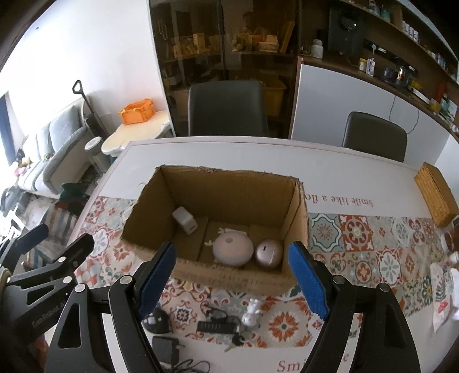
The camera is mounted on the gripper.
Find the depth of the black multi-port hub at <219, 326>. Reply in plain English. Looks like 228 millimeters.
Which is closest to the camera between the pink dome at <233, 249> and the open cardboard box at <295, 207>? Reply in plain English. Should be the open cardboard box.
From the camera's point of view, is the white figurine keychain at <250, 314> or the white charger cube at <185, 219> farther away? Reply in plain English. The white charger cube is the more distant one.
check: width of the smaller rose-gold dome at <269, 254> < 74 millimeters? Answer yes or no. Yes.
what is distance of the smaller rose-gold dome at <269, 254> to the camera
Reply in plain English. 290 millimeters or so.
